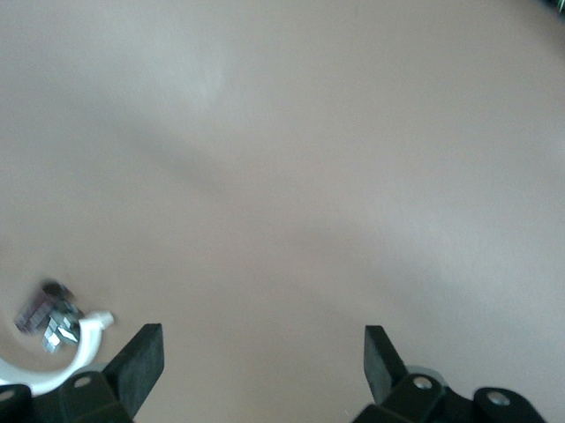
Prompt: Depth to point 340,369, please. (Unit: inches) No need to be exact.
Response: 17 inches

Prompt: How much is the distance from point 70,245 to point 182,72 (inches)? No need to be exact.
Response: 10 inches

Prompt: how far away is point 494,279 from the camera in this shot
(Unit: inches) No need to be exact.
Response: 16 inches

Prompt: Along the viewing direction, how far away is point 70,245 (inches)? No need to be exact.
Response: 16 inches

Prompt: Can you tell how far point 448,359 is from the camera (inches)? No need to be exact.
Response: 17 inches

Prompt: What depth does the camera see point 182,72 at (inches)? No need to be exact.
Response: 15 inches

